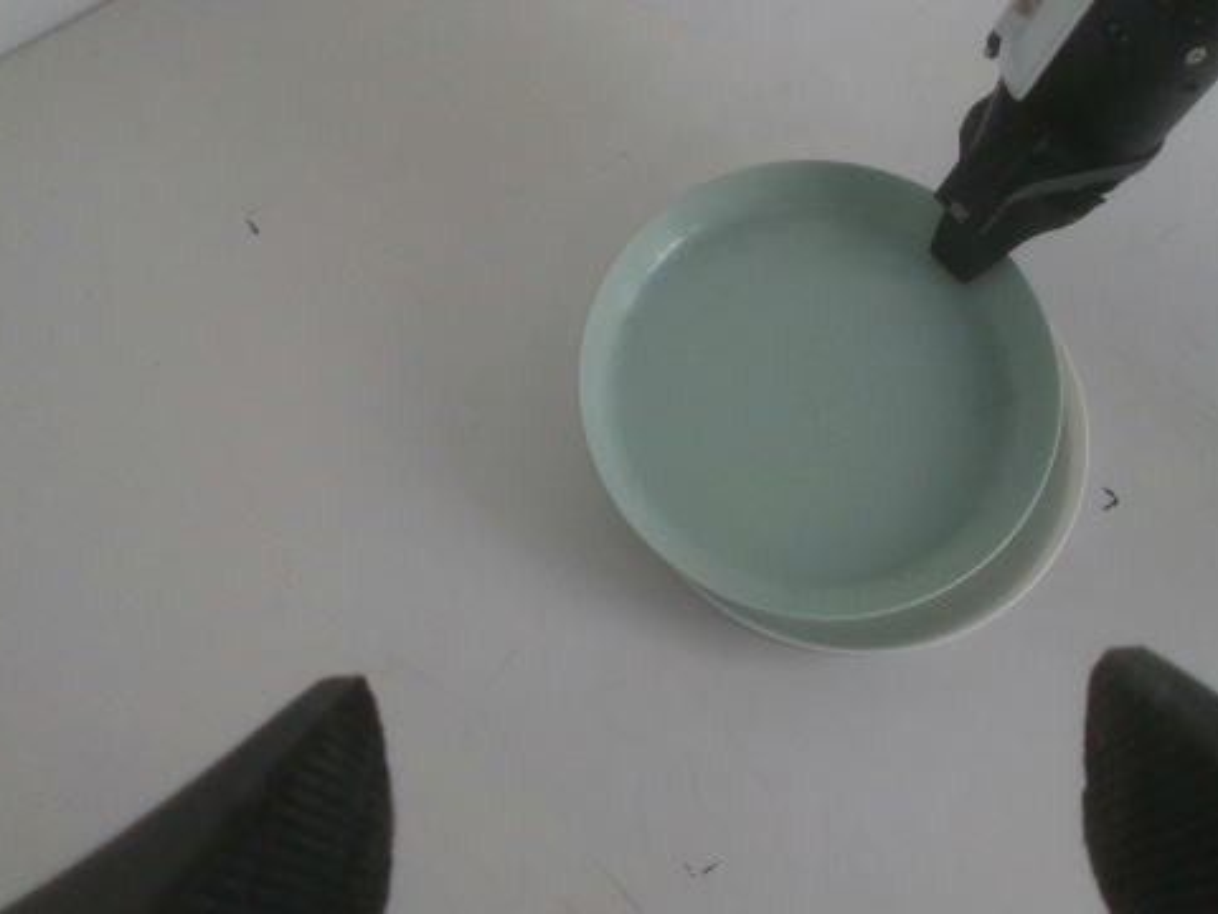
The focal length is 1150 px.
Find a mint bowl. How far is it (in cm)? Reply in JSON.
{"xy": [800, 382], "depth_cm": 43.8}
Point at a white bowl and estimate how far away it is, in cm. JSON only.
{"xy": [1056, 509], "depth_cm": 43.4}
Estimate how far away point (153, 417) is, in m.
0.478
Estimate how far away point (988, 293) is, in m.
0.435
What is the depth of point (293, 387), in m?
0.489
